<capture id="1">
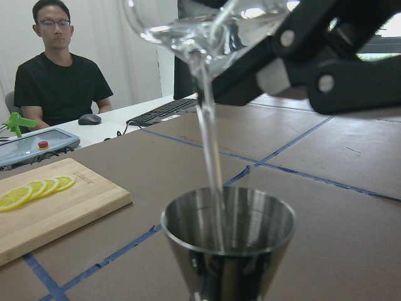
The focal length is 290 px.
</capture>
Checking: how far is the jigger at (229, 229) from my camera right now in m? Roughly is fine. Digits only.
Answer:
0.16
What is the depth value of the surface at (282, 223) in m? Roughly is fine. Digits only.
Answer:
0.14
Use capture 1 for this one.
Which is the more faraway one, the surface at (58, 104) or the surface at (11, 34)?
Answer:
surface at (11, 34)
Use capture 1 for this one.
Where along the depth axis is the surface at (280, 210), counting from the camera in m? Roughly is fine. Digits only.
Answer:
0.15
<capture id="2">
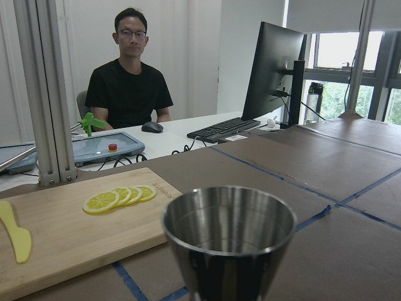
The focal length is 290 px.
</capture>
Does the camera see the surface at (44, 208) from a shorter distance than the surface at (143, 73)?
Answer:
Yes.
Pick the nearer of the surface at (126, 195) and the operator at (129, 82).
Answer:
surface at (126, 195)
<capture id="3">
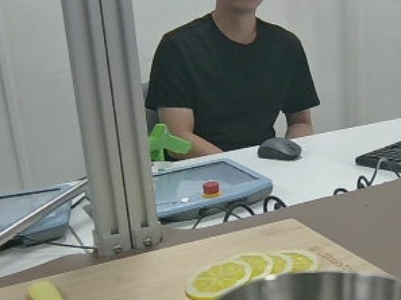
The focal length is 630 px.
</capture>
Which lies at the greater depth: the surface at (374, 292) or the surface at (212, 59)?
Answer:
surface at (212, 59)
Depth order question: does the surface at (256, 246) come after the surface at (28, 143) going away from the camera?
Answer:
No.
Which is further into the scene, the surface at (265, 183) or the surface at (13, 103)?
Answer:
surface at (13, 103)
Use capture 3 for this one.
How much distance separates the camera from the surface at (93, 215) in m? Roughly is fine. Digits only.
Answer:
0.65
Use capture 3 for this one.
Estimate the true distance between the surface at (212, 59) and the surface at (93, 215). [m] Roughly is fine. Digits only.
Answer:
1.22
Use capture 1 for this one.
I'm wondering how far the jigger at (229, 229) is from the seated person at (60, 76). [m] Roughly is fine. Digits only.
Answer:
1.73
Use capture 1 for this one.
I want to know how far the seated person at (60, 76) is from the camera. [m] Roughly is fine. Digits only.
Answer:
1.62
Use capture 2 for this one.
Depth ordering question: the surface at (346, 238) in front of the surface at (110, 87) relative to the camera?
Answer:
Yes.
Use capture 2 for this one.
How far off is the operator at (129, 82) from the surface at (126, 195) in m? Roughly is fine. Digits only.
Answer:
1.34
